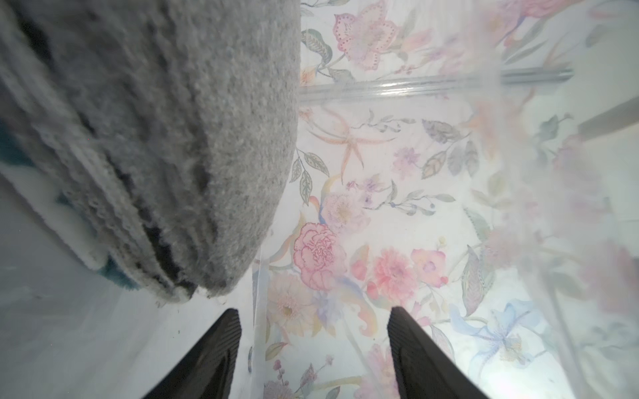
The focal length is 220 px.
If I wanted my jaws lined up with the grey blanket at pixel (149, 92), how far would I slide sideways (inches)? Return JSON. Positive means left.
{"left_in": 1.9}
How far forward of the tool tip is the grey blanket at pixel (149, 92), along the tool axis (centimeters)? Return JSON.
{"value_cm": 0.7}
